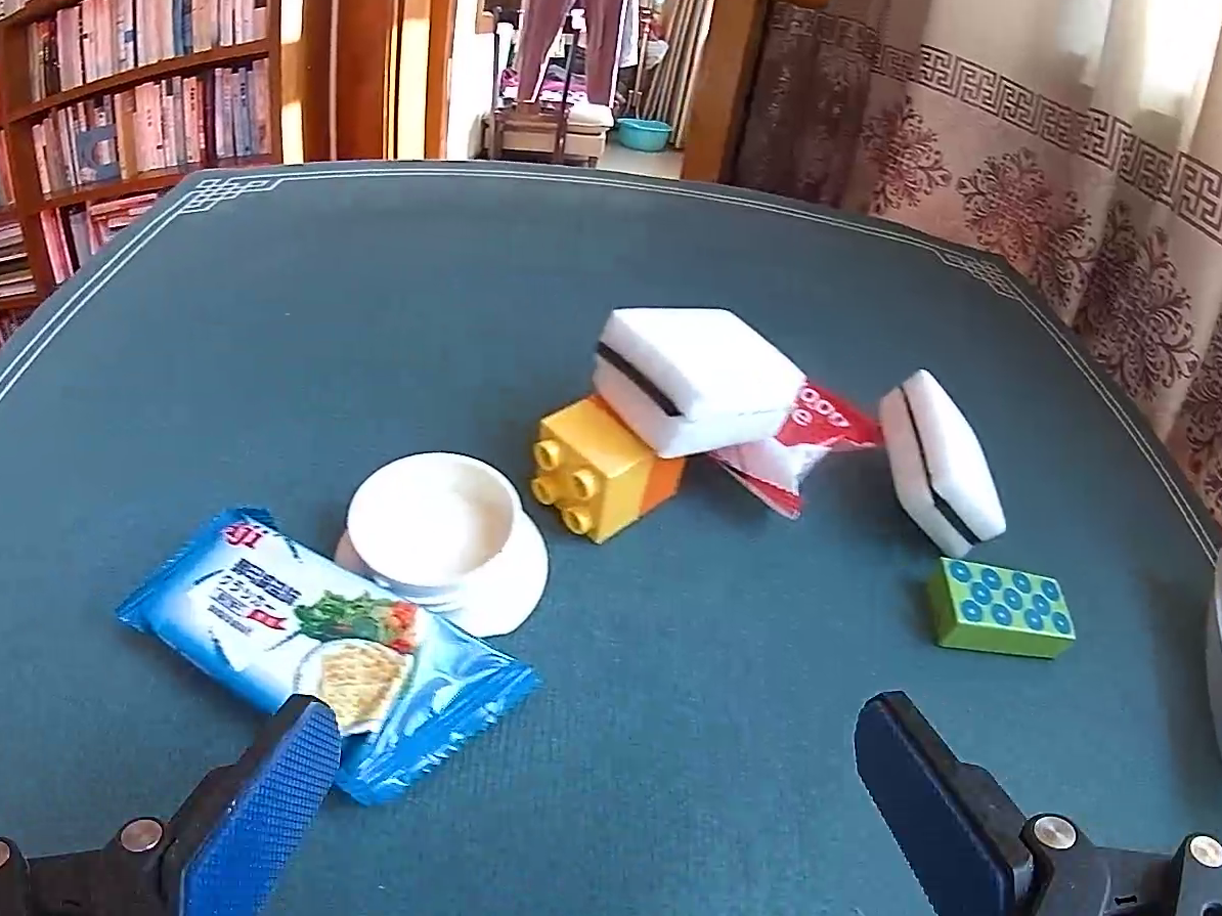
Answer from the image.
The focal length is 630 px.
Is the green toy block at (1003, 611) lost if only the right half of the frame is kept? no
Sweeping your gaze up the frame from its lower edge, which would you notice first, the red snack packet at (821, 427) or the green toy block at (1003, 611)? the green toy block
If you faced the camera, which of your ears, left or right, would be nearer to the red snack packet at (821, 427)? left
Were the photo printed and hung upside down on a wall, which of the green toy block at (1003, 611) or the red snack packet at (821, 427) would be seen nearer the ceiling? the green toy block
